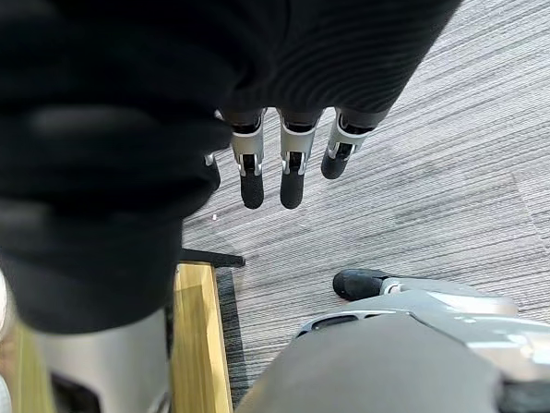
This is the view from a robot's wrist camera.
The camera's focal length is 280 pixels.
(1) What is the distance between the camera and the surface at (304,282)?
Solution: I'd estimate 57.7 centimeters.
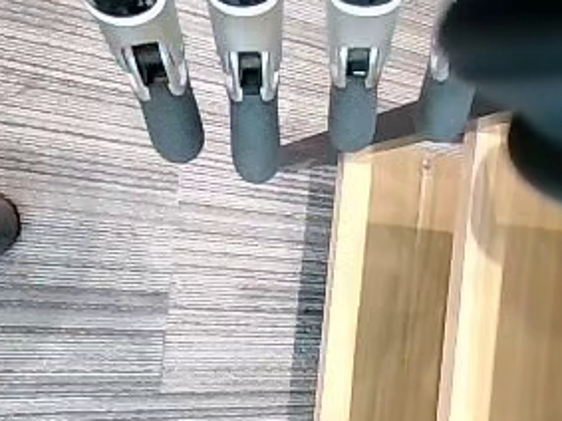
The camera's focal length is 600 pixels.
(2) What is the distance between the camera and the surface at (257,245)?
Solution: I'd estimate 59.4 centimeters.
